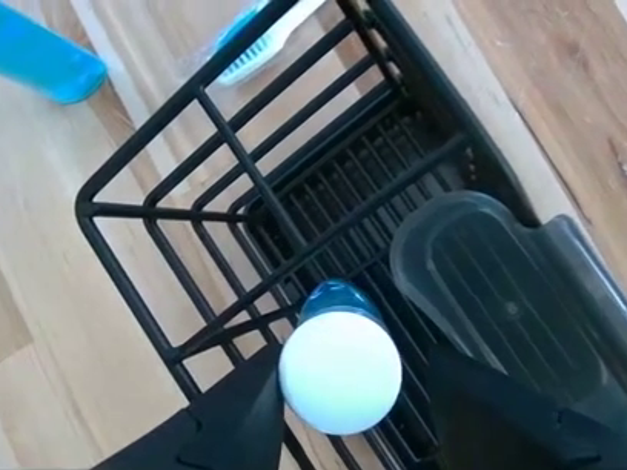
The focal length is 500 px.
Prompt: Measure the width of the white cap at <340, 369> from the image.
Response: 0.021 m.

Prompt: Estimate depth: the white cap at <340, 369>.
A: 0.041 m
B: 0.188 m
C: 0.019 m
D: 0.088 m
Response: D: 0.088 m

